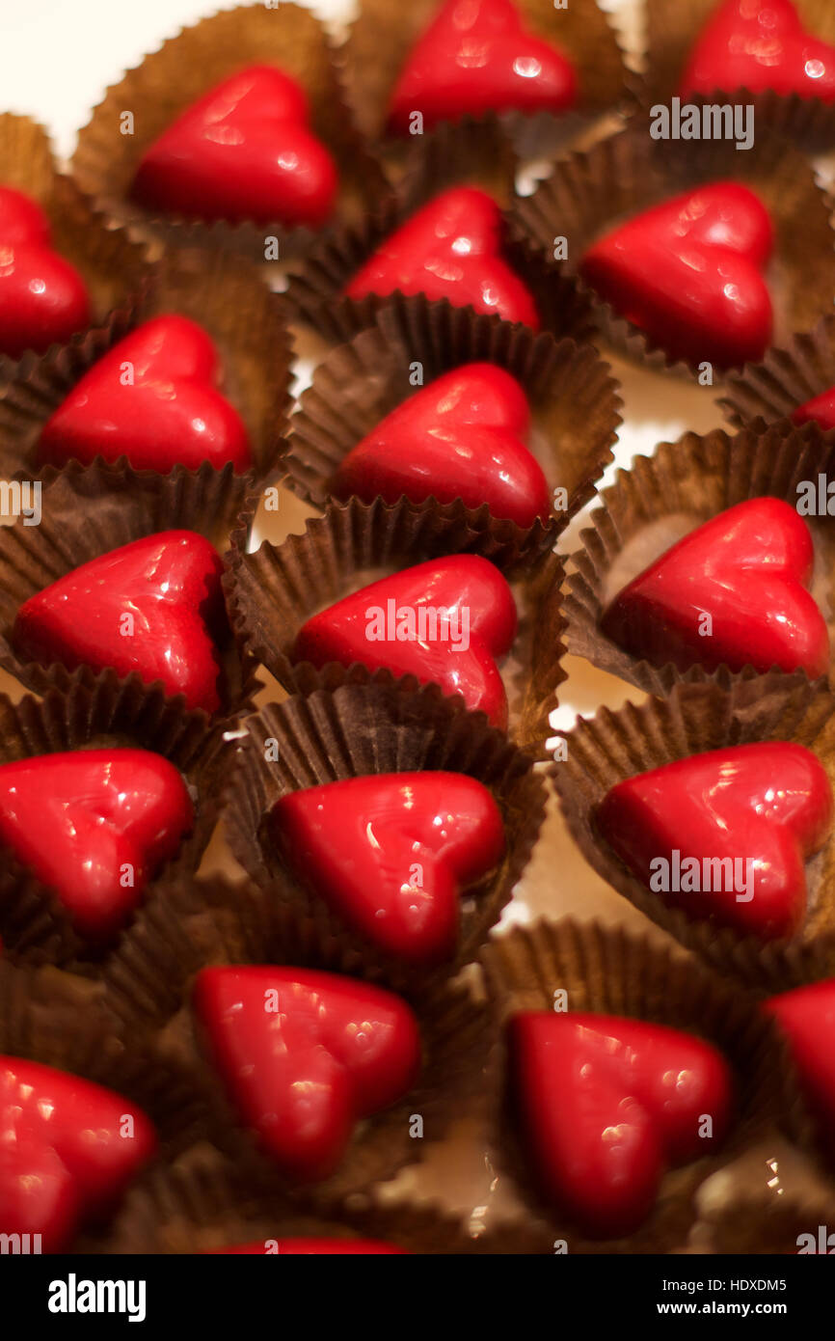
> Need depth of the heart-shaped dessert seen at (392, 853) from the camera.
24.9 centimeters
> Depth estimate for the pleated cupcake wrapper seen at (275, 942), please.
24.6 centimeters
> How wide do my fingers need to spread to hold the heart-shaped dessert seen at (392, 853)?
2.7 centimeters
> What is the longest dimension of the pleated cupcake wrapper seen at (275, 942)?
4.4 centimeters
